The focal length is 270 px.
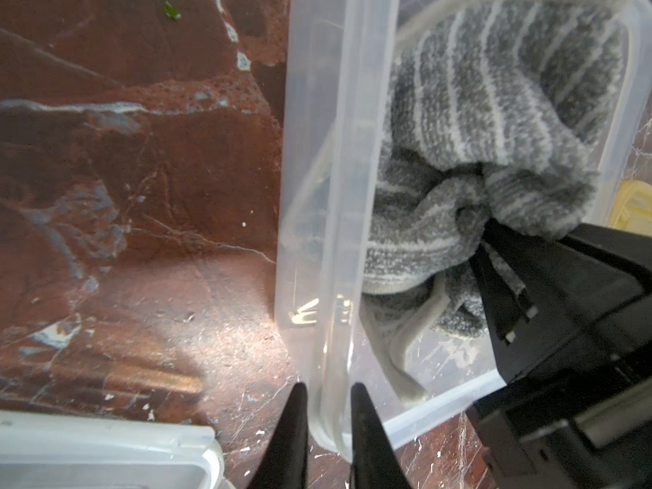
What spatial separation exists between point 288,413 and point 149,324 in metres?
0.077

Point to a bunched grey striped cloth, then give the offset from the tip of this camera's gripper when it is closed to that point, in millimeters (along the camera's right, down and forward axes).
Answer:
[495,106], offset (50, -90, -11)

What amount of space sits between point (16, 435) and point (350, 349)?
0.129 metres

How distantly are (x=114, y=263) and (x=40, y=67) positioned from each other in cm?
6.2

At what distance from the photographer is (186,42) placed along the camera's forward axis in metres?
0.101

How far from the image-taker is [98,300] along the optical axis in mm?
108

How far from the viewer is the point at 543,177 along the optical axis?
0.095 m

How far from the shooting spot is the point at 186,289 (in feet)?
0.400

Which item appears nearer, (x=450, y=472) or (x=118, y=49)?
(x=118, y=49)

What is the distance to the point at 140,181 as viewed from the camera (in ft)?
0.344

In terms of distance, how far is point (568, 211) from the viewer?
3.76 inches

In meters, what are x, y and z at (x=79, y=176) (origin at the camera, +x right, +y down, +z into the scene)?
(-0.085, -0.022, 0.097)

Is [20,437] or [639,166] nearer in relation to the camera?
[20,437]

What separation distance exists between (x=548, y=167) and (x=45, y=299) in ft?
0.588

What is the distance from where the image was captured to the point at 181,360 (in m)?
0.129

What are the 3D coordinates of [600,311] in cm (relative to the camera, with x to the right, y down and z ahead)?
(7.7, 1.8, 7.4)

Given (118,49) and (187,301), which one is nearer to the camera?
(118,49)

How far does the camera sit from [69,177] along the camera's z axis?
0.313 feet
